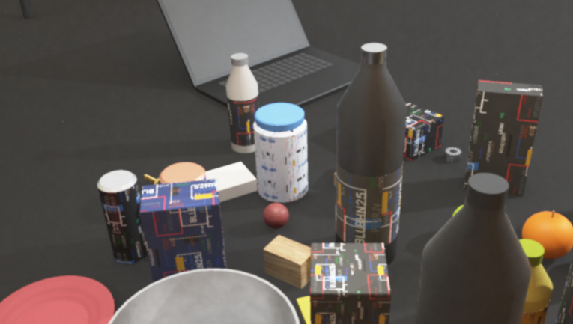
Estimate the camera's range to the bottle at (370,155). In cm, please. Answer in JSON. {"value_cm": 76.5}
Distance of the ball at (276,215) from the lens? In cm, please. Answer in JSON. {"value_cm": 92.6}
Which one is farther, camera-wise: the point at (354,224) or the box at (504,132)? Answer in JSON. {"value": "box at (504,132)"}
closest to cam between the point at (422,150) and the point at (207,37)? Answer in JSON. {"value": "point at (422,150)"}
